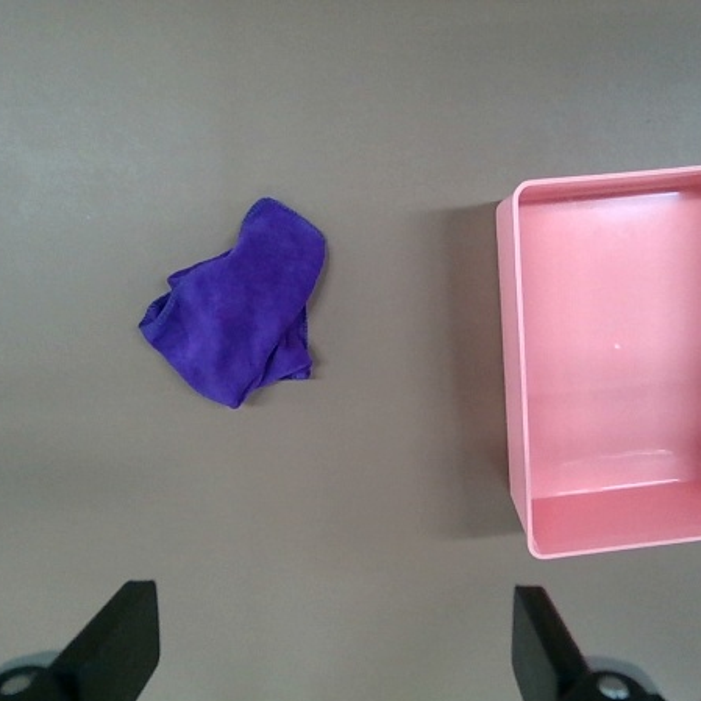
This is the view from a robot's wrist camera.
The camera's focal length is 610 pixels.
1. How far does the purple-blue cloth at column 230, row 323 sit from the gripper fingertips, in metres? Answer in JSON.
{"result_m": 0.408}
